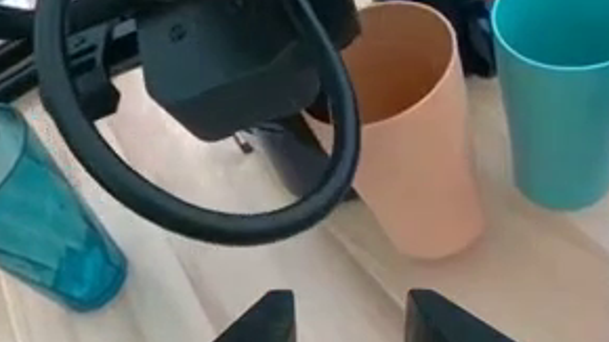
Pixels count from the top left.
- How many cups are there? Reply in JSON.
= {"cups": 3}
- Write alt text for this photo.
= A black looped cable and dark robot hardware hang over a pale surface with peach and blue-green cups.
- how far away is the surface at 223,57 from the camera in this shot
Give it in inches.
= 8.1
- Does the orange cup at 410,122 or the surface at 43,324 sit farther from the camera?
= surface at 43,324
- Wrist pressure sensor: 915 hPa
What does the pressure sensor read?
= The wrist pressure sensor reads 915 hPa.
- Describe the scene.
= A peach cup stands near the middle of a pale, wood-like surface, with a teal cup to its right and a see-through blue one to its left. Dark hardware with a curved black cable covers much of the upper left. Two dark gripper fingertips show at the bottom edge.
